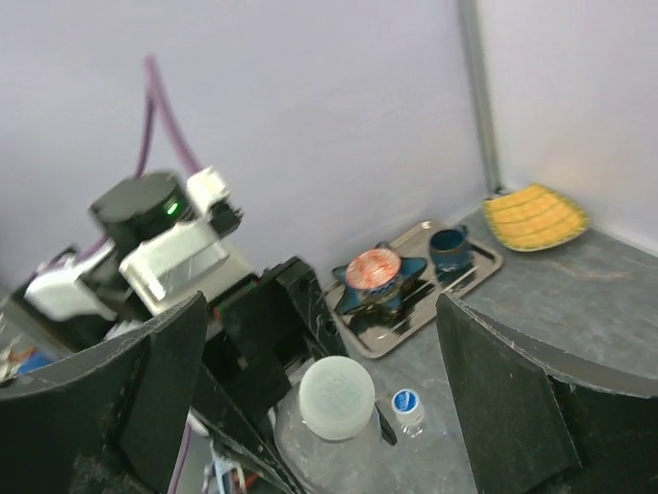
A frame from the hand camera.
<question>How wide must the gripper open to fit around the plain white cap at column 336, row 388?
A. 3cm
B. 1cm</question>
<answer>A</answer>
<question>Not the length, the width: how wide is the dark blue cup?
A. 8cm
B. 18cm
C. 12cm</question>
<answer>A</answer>
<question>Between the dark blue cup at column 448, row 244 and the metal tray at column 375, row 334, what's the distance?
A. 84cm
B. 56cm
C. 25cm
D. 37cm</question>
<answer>C</answer>
